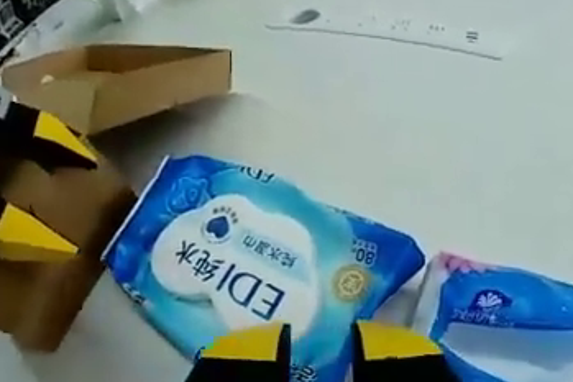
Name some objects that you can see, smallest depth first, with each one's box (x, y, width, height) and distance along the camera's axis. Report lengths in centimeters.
- white power strip: [268, 8, 238, 53]; 33.6 cm
- brown cardboard box: [2, 44, 229, 90]; 38.3 cm

